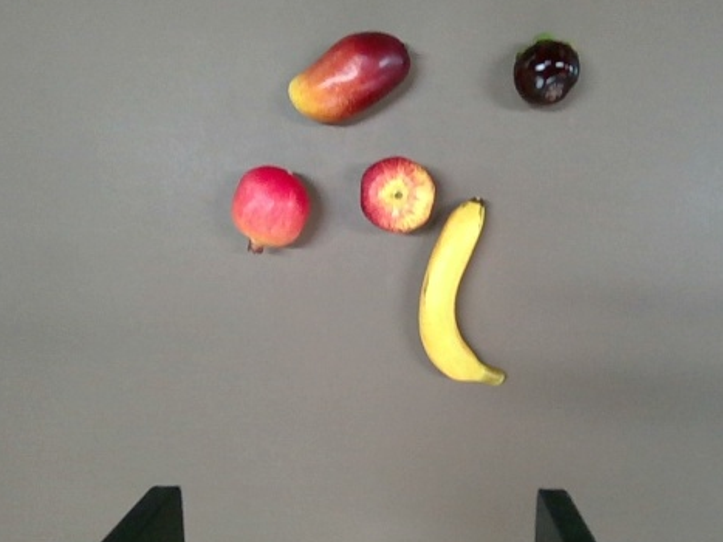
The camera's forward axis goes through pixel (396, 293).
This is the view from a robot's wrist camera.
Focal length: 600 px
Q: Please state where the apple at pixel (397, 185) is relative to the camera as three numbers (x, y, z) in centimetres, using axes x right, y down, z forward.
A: (0.0, -10.1, 55.9)
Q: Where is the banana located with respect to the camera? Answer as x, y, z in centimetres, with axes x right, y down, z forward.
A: (4.9, 5.1, 60.3)
